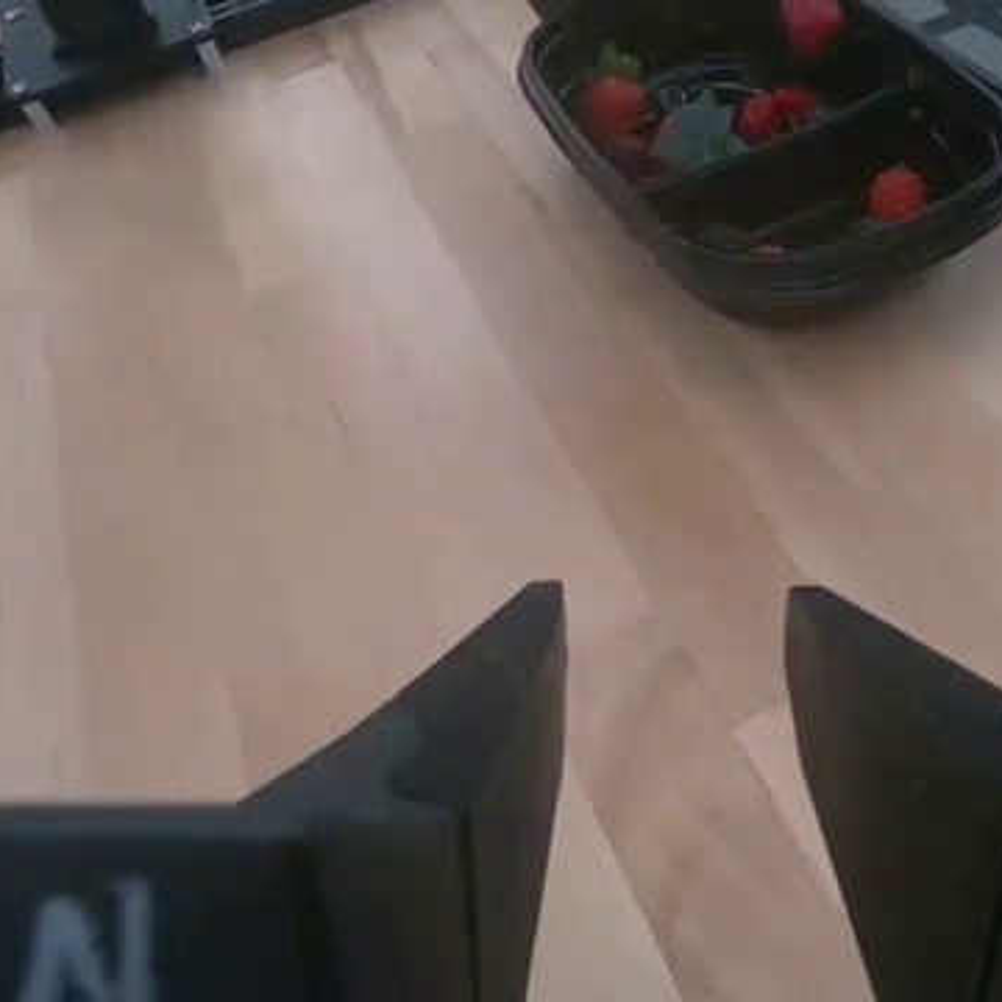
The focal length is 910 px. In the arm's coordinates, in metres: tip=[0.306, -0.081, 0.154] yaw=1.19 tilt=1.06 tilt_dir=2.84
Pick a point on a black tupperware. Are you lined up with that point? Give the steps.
Black tupperware: at (911, 115)
Spot straight below the gripper: (726, 970)
Offset right in the image ≈ 0.110 m
Offset up in the image ≈ 0.323 m
Image right, in the arm's axes = (cos(yaw), sin(yaw)) = (cos(1.19), sin(1.19)) = (0.372, 0.928)
Image up, in the arm's axes = (-sin(yaw), cos(yaw)) = (-0.928, 0.372)
Move = offset right × image right + offset up × image up = 0.110 × (0.372, 0.928) + 0.323 × (-0.928, 0.372) = (-0.259, 0.222) m
New position = tip + move = (0.306, -0.081) + (-0.259, 0.222) = (0.047, 0.141) m
Distance to move = √((-0.259)² + 0.222²) = 0.341 m
Lined up (within 0.02 m)? 0.341 ≥ 0.02, so no
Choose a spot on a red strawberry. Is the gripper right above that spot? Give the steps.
Red strawberry: at (900, 190)
Spot straight below the gripper: (726, 970)
Offset right in the image ≈ 0.098 m
Offset up in the image ≈ 0.285 m
Image right, in the arm's axes = (cos(yaw), sin(yaw)) = (cos(1.19), sin(1.19)) = (0.372, 0.928)
Image up, in the arm's axes = (-sin(yaw), cos(yaw)) = (-0.928, 0.372)
Move = offset right × image right + offset up × image up = 0.098 × (0.372, 0.928) + 0.285 × (-0.928, 0.372) = (-0.228, 0.197) m
New position = tip + move = (0.306, -0.081) + (-0.228, 0.197) = (0.078, 0.116) m
Distance to move = √((-0.228)² + 0.197²) = 0.301 m
Lined up (within 0.02 m)? 0.301 ≥ 0.02, so no
